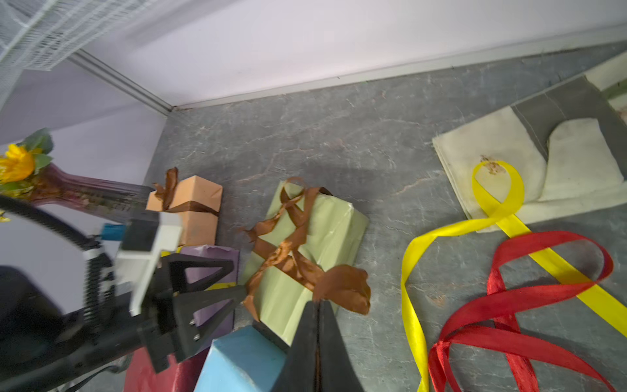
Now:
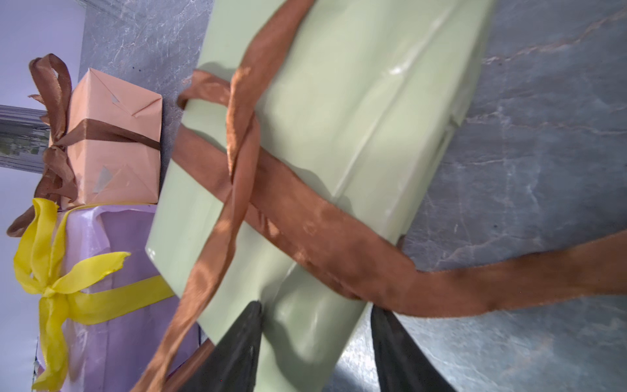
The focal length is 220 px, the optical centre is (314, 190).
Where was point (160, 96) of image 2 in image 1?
[221, 186]
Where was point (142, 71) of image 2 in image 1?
[208, 169]
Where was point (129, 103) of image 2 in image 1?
[208, 191]
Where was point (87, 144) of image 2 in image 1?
[189, 213]
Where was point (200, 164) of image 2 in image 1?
[263, 230]
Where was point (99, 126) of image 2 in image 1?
[196, 204]
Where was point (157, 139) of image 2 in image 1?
[217, 210]
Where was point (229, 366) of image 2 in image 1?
on the gripper
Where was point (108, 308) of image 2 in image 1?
hidden
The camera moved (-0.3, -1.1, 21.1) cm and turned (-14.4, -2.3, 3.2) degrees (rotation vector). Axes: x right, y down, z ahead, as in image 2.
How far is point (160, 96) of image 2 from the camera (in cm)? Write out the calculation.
Same point in image 1: (221, 186)
Lens distortion: small, but non-square pixels can throw off triangulation
Estimated depth: about 26.4 cm
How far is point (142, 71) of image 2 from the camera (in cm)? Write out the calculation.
Same point in image 1: (208, 169)
Lens distortion: small, but non-square pixels can throw off triangulation
Estimated depth: about 30.4 cm
